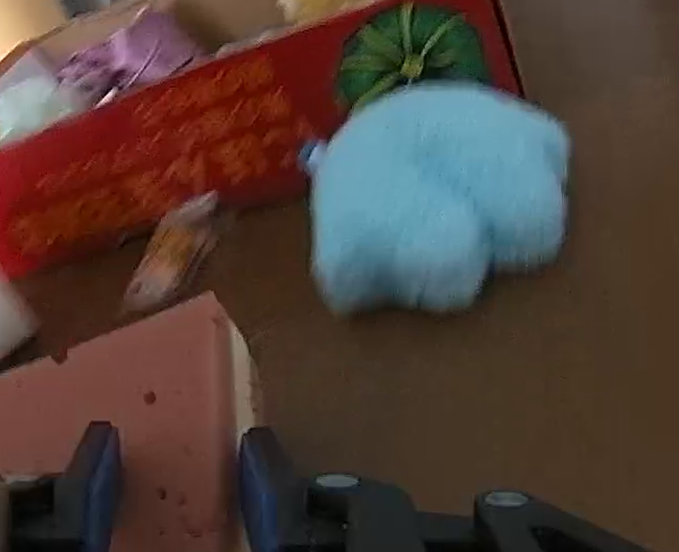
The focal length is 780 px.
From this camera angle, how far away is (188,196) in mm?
327

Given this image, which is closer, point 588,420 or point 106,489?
point 106,489

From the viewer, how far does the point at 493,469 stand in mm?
185

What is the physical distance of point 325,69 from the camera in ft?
0.934

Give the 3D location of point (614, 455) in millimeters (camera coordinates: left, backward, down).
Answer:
(-67, -175, 42)

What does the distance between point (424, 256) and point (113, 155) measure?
15.6cm

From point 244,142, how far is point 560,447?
0.597ft

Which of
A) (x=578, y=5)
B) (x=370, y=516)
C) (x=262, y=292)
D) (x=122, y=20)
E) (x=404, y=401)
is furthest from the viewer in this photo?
(x=122, y=20)

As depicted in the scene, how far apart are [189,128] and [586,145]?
0.155 m

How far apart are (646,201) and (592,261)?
3.2 cm

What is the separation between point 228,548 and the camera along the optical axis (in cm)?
12.9

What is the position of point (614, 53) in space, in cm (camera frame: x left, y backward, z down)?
(-12.5, -32.0, -9.5)

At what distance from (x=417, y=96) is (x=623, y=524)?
0.501 feet

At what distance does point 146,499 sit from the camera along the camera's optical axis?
13.8 cm

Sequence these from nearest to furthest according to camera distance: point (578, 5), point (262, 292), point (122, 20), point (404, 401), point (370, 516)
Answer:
point (370, 516) → point (404, 401) → point (262, 292) → point (578, 5) → point (122, 20)

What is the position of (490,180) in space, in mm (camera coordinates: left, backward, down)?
(-45, -227, -28)

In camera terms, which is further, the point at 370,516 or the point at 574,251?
the point at 574,251

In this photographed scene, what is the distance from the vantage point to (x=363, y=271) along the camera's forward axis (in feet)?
0.773

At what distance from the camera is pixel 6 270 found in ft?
1.194

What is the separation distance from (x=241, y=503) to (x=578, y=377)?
10.3 cm

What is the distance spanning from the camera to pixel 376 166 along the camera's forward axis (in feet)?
0.795

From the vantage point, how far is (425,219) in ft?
0.742

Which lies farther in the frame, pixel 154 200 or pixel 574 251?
pixel 154 200
